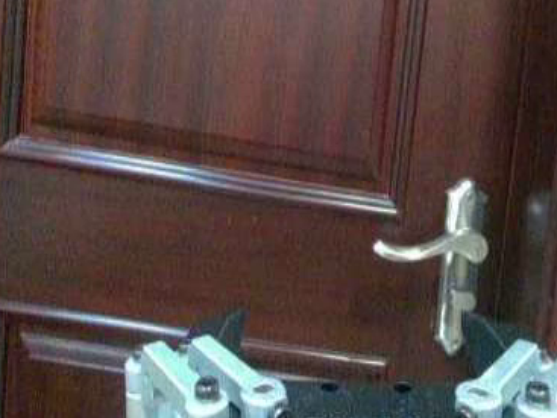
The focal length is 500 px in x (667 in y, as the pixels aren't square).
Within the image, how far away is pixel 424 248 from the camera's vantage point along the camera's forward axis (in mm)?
504

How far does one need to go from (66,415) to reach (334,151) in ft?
1.238

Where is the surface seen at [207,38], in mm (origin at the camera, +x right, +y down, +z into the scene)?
(-76, -139, 540)

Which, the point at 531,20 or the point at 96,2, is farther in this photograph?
the point at 96,2

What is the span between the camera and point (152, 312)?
1.893 ft

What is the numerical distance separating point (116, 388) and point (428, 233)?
37.5 cm

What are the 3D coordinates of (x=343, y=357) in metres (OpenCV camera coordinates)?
(0.076, 0.125, 0.565)

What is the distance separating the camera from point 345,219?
1.795 ft

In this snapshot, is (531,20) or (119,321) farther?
(119,321)

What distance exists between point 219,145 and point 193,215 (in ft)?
0.211

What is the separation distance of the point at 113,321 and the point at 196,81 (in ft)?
0.725

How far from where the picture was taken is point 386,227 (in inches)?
21.44

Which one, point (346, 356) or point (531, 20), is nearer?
point (531, 20)

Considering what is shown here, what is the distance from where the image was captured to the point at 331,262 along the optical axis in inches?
21.80

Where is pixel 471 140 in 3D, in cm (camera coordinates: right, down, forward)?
(21.5, -5.7, 52.7)

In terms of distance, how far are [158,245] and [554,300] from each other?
40.8 cm

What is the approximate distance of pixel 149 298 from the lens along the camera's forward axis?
575mm

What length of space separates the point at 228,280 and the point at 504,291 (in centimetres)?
30.2

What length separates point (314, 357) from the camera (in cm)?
56.8

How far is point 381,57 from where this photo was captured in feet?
1.728

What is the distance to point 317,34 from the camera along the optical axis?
0.530m
